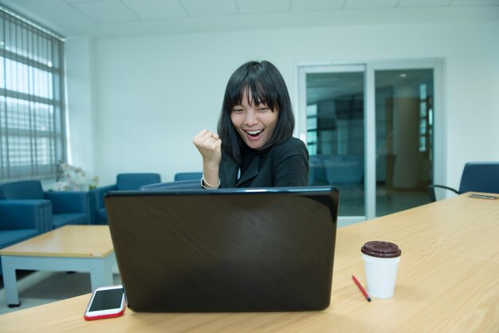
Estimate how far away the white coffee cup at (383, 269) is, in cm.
64.0
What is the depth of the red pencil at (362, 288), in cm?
67.6
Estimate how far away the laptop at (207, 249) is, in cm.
48.5
